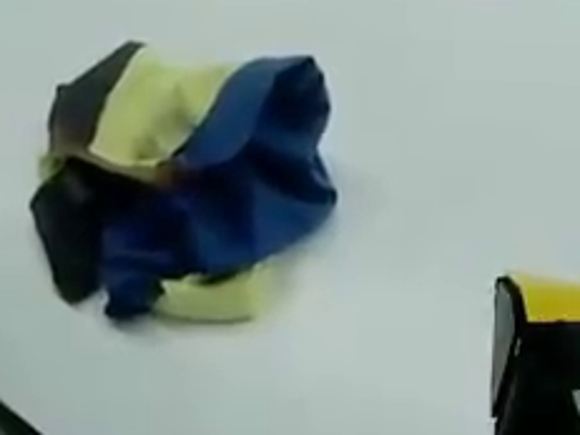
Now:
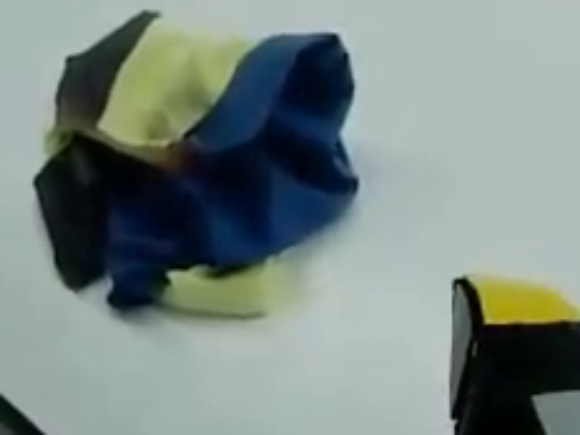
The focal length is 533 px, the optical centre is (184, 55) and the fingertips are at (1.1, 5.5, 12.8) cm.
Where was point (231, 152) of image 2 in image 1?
[216, 168]
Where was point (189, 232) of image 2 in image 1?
[181, 244]
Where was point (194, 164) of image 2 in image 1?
[182, 181]
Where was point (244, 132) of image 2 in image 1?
[228, 149]
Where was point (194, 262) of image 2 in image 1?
[186, 271]
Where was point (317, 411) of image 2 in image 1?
[308, 405]
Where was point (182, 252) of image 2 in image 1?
[174, 262]
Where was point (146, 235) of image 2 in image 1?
[140, 248]
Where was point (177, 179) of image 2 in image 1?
[169, 196]
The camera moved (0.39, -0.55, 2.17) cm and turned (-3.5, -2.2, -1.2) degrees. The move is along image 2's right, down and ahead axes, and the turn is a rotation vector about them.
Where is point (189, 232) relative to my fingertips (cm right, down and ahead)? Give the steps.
Same point in image 1: (181, 244)
Lens distortion: too large to triangulate
Estimated depth ≈ 27.4 cm
Right of the camera ≈ 0.3 cm
Down from the camera ≈ 9.5 cm
From the fingertips = (right, down, depth) − fingertips = (0.3, 9.5, 27.4) − (1.1, 5.5, 12.8) = (-0.8, 4.0, 14.6) cm
If I closed now, would that point be between the fingertips? no
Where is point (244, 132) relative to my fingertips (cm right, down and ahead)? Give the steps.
Same point in image 1: (228, 149)
Lens distortion: too large to triangulate
Estimated depth ≈ 27.7 cm
Right of the camera = (x − centre x) × depth / focal length = (244 − 184) × 27.7 / 533 = 3.1 cm
Down from the camera = (y − centre y) × depth / focal length = (132 − 55) × 27.7 / 533 = 4.0 cm
From the fingertips = (right, down, depth) − fingertips = (3.1, 4.0, 27.7) − (1.1, 5.5, 12.8) = (2.0, -1.5, 14.9) cm
If I closed now, would that point be between the fingertips? no
